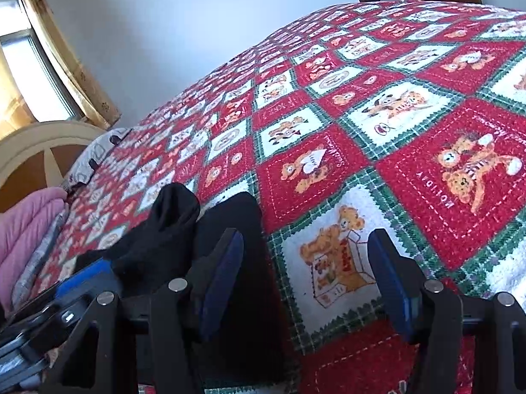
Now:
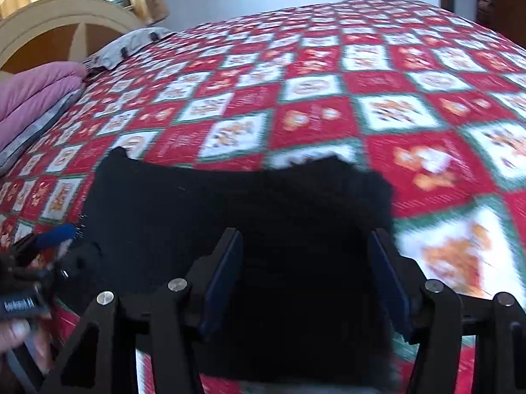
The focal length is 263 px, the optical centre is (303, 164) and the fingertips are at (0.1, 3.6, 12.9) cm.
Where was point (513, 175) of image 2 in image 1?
[389, 137]
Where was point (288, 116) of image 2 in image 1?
[209, 174]
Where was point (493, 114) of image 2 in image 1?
[377, 86]
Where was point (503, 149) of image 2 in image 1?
[378, 117]
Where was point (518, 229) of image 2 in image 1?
[393, 192]
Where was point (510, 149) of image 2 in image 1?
[387, 113]
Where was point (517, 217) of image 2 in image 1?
[391, 180]
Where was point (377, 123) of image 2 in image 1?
[269, 149]
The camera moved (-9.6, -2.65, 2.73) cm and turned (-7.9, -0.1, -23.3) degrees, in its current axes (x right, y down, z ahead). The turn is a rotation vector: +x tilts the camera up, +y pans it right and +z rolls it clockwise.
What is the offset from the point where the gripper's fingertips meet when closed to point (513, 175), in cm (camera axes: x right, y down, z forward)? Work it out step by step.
In image 1: (389, 137)
Lens distortion: too large to triangulate
Estimated depth ≈ 16.1 cm
Right of the camera ≈ 17.0 cm
Down from the camera ≈ 0.8 cm
From the fingertips = (right, down, depth) - fingertips = (17.0, 0.8, 16.1) - (0.1, 3.6, 12.9) = (16.9, -2.8, 3.2) cm
Would the fingertips close on that exact spot? no
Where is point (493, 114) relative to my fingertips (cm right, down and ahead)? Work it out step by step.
In image 1: (377, 86)
Lens distortion: too large to triangulate
Estimated depth ≈ 23.7 cm
Right of the camera ≈ 21.7 cm
Down from the camera ≈ -5.8 cm
From the fingertips = (right, down, depth) - fingertips = (21.7, -5.8, 23.7) - (0.1, 3.6, 12.9) = (21.6, -9.4, 10.8) cm
Would the fingertips close on that exact spot? no
